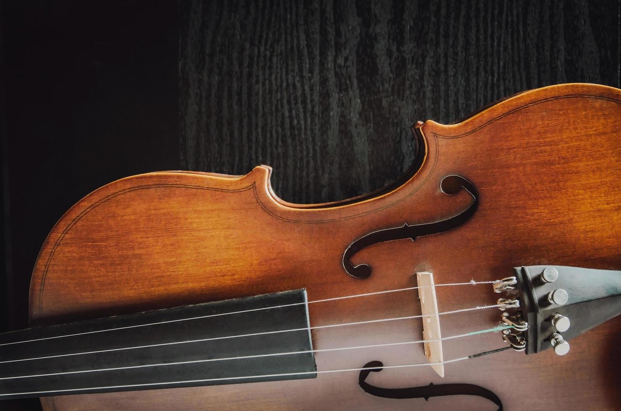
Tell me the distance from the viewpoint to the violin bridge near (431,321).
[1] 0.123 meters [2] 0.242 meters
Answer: 2
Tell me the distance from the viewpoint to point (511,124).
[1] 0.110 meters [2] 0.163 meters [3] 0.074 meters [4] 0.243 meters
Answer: 4
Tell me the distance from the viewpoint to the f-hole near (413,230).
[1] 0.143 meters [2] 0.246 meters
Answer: 2
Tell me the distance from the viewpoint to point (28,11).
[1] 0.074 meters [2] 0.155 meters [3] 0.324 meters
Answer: 3
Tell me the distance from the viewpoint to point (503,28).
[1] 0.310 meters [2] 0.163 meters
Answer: 1
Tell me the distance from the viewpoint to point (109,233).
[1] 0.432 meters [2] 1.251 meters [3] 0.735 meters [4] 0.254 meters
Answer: 4
